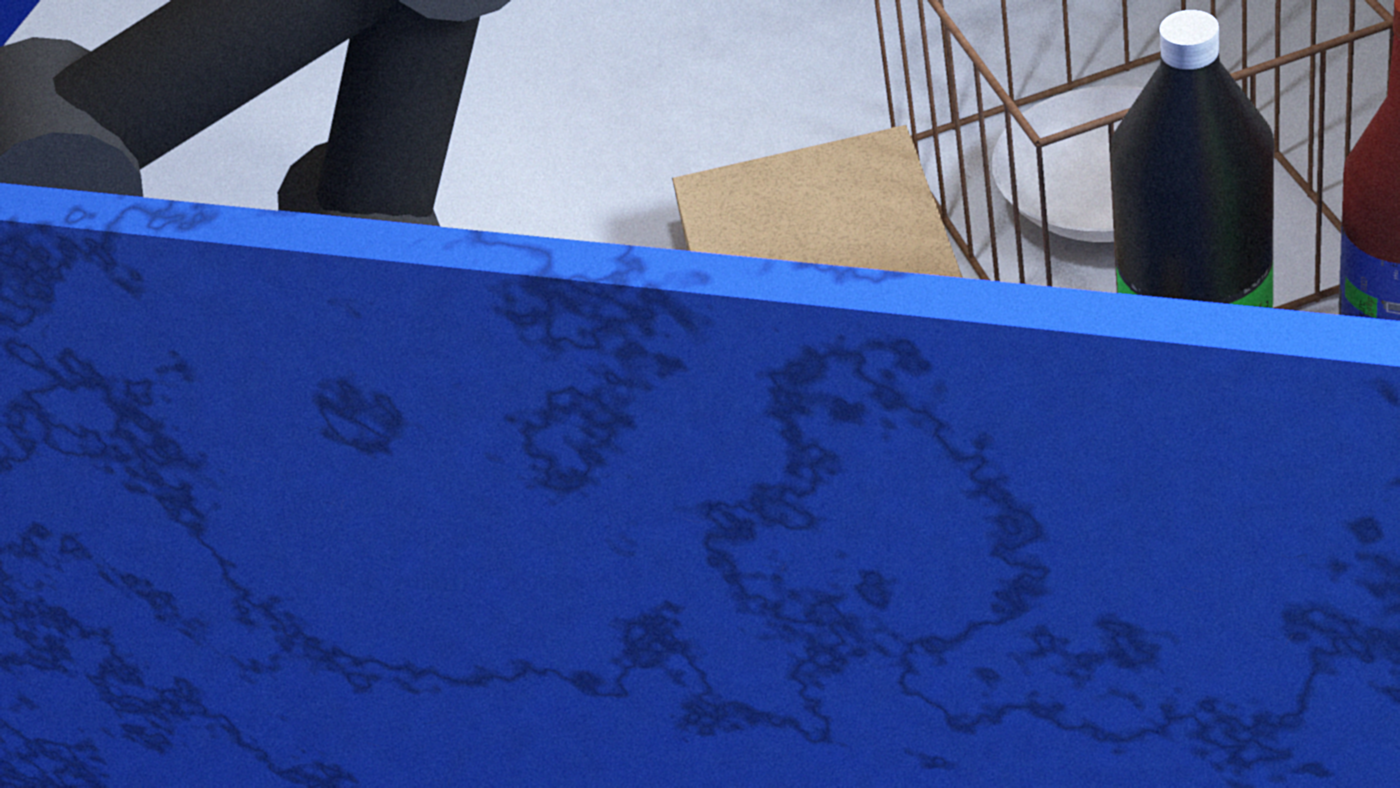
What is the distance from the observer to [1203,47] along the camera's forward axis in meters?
1.260

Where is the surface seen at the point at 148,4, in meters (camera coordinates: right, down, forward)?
(-0.461, -0.326, 2.021)

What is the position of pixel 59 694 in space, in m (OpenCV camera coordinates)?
(-0.305, 0.143, 1.150)

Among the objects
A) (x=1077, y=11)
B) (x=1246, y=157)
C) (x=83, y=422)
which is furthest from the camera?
(x=1077, y=11)

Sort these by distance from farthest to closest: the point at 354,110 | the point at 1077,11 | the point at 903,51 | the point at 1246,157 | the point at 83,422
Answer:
1. the point at 1077,11
2. the point at 903,51
3. the point at 354,110
4. the point at 1246,157
5. the point at 83,422

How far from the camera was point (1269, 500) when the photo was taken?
797mm

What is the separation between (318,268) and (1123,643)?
1.050 feet

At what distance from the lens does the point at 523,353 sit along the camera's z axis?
86.4 centimetres

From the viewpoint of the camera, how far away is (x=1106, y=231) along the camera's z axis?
1.571 metres

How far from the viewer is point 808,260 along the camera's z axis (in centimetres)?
157.5

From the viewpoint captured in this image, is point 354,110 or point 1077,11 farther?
point 1077,11

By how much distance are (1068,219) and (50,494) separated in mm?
822

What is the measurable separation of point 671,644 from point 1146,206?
18.72 inches

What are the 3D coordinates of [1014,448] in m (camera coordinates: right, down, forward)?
(0.107, 0.018, 0.818)

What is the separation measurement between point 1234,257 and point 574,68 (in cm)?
68.5

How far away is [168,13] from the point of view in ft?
4.595

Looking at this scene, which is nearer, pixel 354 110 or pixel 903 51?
pixel 354 110

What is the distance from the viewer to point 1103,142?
1.681 metres

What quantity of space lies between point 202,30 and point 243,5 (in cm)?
2.8

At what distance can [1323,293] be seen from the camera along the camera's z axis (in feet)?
5.077

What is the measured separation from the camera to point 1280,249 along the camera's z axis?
1.591 m

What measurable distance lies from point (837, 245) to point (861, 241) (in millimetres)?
16
